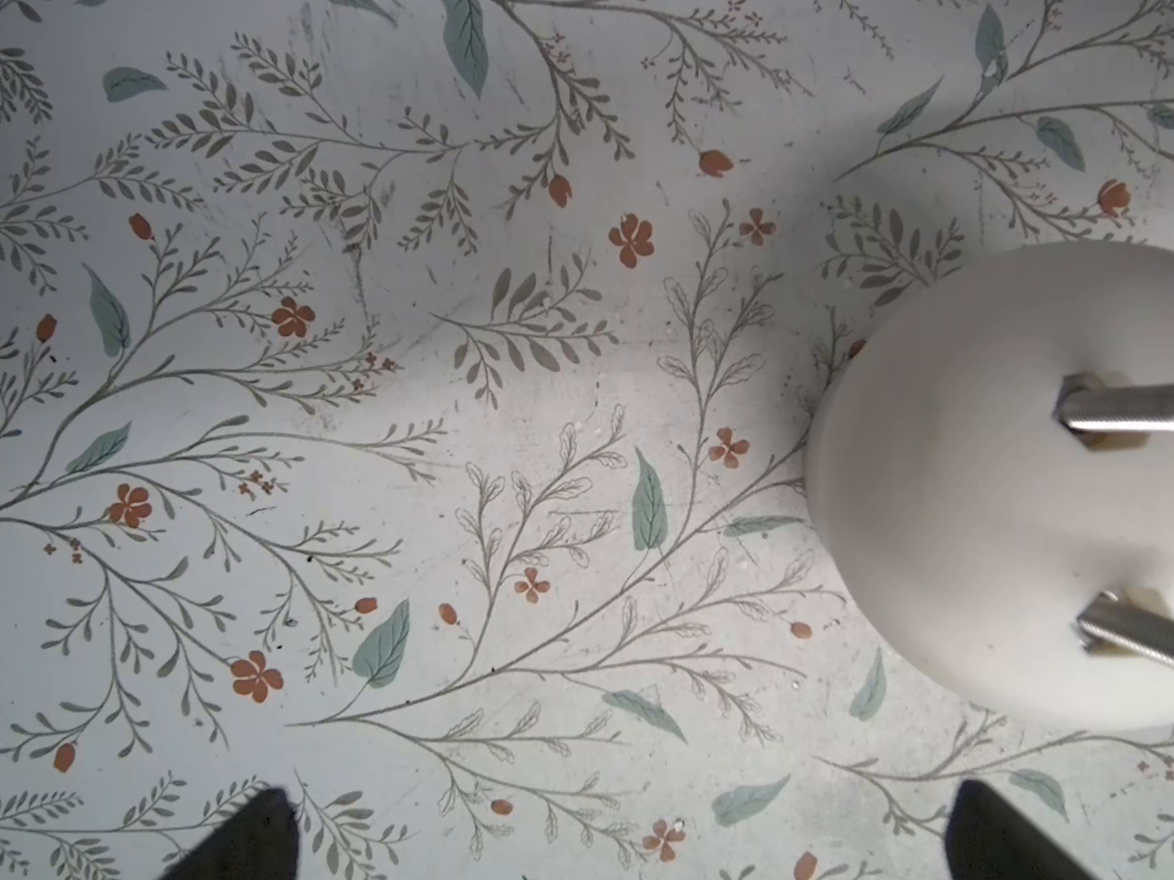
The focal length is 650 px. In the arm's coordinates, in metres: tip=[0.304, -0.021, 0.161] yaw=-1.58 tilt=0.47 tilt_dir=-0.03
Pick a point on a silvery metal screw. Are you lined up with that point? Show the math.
Silvery metal screw: pixel (1150, 635)
Where the gripper would land: (608, 594)
Error right in the picture: about 0.097 m
Error up in the picture: about 0.020 m (as if seen from straight overhead; perspective puts the point's pixel below the landing spot)
Picture right, in the arm's axes = (cos(yaw), sin(yaw)) = (cos(-1.58), sin(-1.58)) = (-0.009, -1.000)
Picture up, in the arm's axes = (-sin(yaw), cos(yaw)) = (1.000, -0.009)
Move = error right * picture right + error up * picture up = 0.097 * (-0.009, -1.000) + 0.020 * (1.000, -0.009) = (0.019, -0.097) m
New position = tip + move = (0.304, -0.021) + (0.019, -0.097) = (0.323, -0.118) m
Length of the move = sqrt(0.019^2 + (-0.097)^2) = 0.099 m
Lined up (within 0.02 m)? 0.099 >= 0.02, so no
